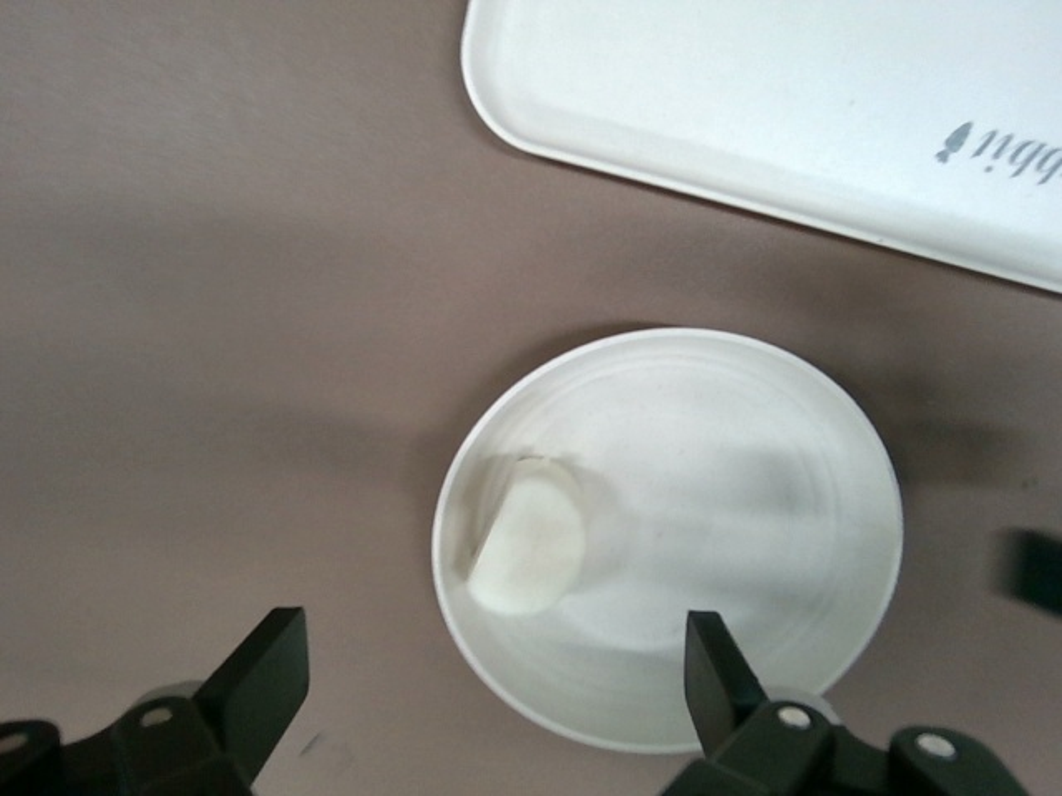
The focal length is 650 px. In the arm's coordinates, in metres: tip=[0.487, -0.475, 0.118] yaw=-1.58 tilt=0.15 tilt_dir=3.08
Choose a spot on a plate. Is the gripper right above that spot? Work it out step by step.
Plate: pixel (735, 476)
Spot straight below the gripper: (512, 502)
Error right in the image ≈ 0.096 m
Error up in the image ≈ 0.002 m
Image right, in the arm's axes = (cos(yaw), sin(yaw)) = (cos(-1.58), sin(-1.58)) = (-0.009, -1.000)
Image up, in the arm's axes = (-sin(yaw), cos(yaw)) = (1.000, -0.009)
Move = error right × image right + error up × image up = 0.096 × (-0.009, -1.000) + 0.002 × (1.000, -0.009) = (0.001, -0.096) m
Target = tip + move = (0.487, -0.475) + (0.001, -0.096) = (0.488, -0.571) m
Distance to move = √(0.001² + (-0.096)²) = 0.096 m
Lined up (within 0.02 m)? 0.096 ≥ 0.02, so no
